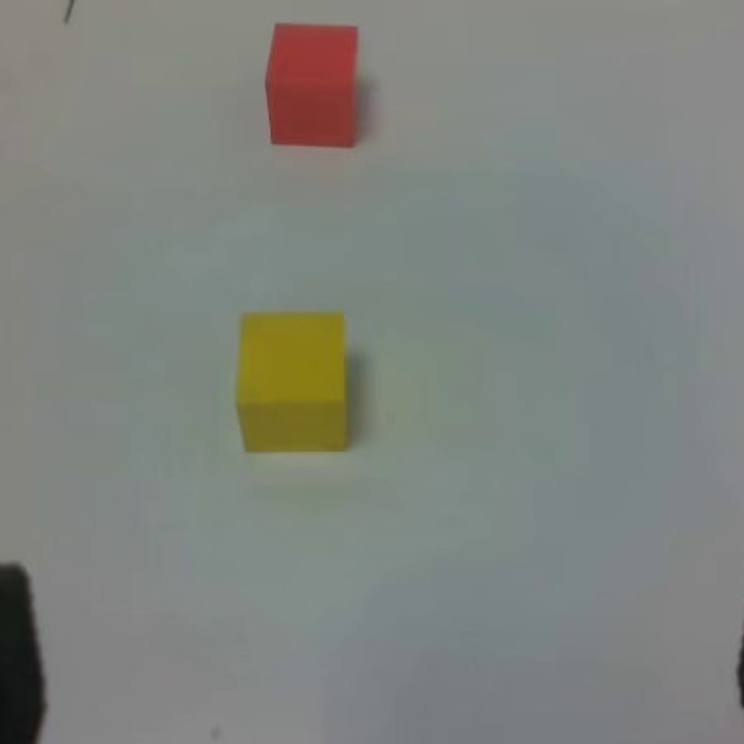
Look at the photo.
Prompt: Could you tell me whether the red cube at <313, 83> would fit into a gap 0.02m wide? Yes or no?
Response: No.

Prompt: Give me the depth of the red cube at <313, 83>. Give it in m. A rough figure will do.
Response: The depth is 0.45m.

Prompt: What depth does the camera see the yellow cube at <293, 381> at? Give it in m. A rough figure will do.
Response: Looks like 0.35m.

